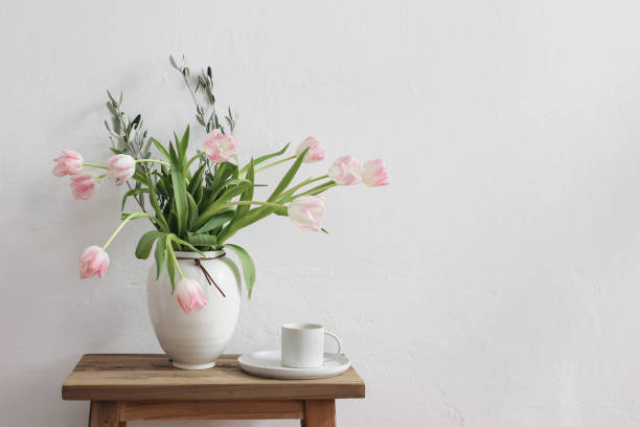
<question>Find the distance between the bouquet of flowers at [201, 188] and the white ceramic vase at [202, 323]. Reply in plain English.</question>
<answer>The bouquet of flowers at [201, 188] and the white ceramic vase at [202, 323] are 0.23m apart.</answer>
<question>Please estimate how far the flower stem at [252, 202] lies from the wooden bench top at [191, 383]. Reply in plain English.</question>
<answer>The segment joining the flower stem at [252, 202] and the wooden bench top at [191, 383] has a length of 0.31m.</answer>
<question>What's the straight distance from the white saucer at [280, 372] over to the white coffee cup at [305, 345]? Reply in plain English.</question>
<answer>The actual distance between the white saucer at [280, 372] and the white coffee cup at [305, 345] is close to 0.06m.</answer>
<question>Camera-to-white ceramic vase range? Reply in plain English.</question>
<answer>The distance between the lens and the white ceramic vase is 1.67m.</answer>
<question>Checking: how far is the bouquet of flowers from my camera right now? Reply in plain English.</question>
<answer>Seen from the camera, the bouquet of flowers lies at a depth of 1.72m.</answer>
